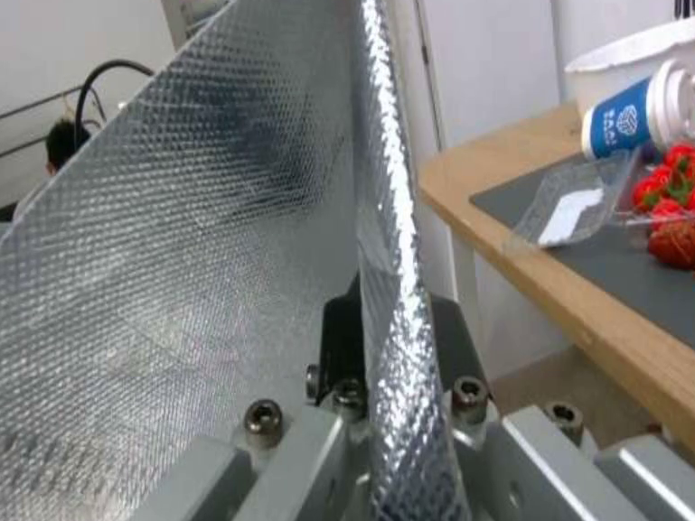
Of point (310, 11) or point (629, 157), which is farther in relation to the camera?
point (629, 157)

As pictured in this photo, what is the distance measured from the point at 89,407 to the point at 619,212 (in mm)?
420

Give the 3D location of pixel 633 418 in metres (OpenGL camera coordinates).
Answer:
(0.812, -0.337, -1.221)

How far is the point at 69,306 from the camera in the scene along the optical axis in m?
0.146

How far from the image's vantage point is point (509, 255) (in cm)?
45.2

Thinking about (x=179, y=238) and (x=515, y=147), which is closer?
(x=179, y=238)

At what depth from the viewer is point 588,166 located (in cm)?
54.4

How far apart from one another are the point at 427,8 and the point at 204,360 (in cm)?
125.9

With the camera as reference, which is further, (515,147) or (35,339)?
(515,147)

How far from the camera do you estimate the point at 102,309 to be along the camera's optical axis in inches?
5.99

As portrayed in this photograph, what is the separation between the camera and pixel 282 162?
6.63 inches

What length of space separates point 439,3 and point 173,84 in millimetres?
1264

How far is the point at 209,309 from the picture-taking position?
171 mm

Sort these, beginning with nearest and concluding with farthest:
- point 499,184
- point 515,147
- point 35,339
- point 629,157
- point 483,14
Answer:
1. point 35,339
2. point 629,157
3. point 499,184
4. point 515,147
5. point 483,14

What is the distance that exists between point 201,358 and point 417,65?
124.6cm

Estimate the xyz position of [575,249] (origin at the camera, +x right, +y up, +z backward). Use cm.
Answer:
(21.8, 0.8, -41.7)

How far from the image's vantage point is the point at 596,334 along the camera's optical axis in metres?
0.310

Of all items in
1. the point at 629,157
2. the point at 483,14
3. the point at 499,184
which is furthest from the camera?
the point at 483,14

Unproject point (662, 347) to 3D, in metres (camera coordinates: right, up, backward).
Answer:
(0.202, -0.042, -0.277)

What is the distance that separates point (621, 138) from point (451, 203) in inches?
8.74

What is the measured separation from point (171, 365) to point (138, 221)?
0.143ft

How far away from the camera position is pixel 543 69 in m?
1.332

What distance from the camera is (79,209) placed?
0.142 m
